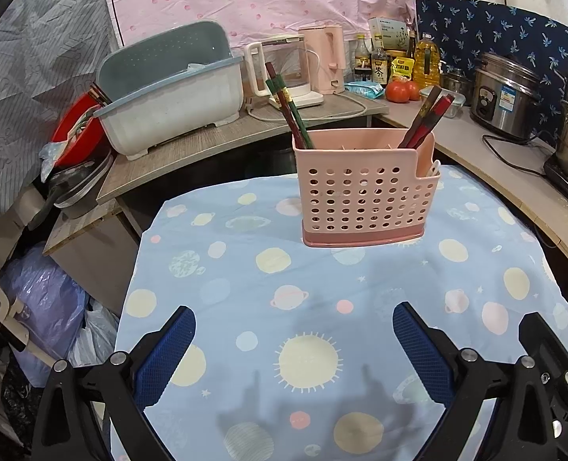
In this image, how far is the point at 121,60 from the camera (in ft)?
1.463

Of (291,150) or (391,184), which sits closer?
(391,184)

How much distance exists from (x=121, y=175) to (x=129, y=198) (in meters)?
0.072

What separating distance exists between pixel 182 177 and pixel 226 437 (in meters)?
0.563

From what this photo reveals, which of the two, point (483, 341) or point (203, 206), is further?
point (203, 206)

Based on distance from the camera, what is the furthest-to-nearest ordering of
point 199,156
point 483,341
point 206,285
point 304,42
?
point 304,42, point 199,156, point 206,285, point 483,341

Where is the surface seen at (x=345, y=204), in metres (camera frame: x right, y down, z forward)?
(0.073, -0.032, 0.284)

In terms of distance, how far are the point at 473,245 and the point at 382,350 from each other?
221 millimetres

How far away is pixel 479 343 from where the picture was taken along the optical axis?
18.8 centimetres

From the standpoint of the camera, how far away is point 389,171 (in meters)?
0.247

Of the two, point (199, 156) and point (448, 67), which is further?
point (448, 67)

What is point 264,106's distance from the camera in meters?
0.653

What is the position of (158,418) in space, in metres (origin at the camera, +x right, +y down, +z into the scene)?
(-0.140, 0.203, 0.179)

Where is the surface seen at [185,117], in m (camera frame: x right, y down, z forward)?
(-0.245, -0.280, 0.524)

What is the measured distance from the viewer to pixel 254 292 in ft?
0.959

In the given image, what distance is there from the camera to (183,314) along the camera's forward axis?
0.091m

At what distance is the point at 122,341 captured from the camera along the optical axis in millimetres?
243

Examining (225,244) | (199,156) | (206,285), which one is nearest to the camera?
(206,285)

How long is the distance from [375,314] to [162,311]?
0.877ft

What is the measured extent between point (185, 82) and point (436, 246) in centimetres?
59.9

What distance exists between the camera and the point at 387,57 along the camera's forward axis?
754 millimetres

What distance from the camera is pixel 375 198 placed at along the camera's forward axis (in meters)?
0.273

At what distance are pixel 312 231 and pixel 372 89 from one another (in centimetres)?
68.5
